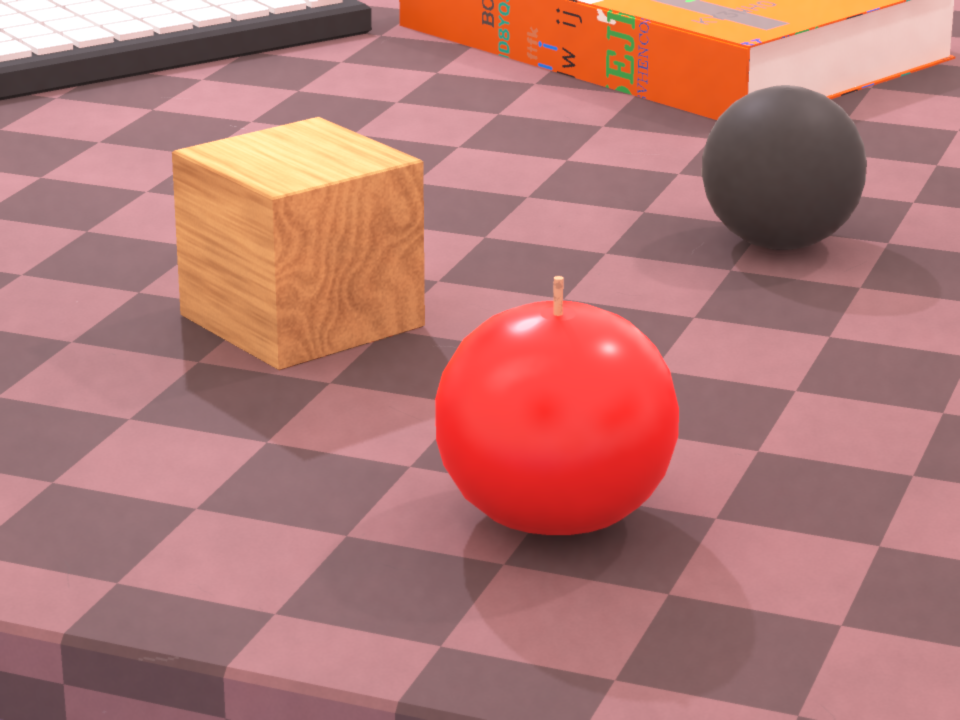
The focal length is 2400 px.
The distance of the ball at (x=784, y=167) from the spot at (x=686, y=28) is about seven inches.
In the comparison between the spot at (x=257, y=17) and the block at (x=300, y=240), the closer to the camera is the block at (x=300, y=240).
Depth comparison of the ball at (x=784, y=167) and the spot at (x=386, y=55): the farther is the spot at (x=386, y=55).
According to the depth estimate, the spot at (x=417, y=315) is thirty inches from the camera.
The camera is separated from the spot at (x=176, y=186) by thirty inches.
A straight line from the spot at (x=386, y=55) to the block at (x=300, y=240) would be thirteen inches long.
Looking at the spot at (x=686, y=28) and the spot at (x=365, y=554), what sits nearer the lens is the spot at (x=365, y=554).
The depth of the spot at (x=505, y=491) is twenty-four inches.
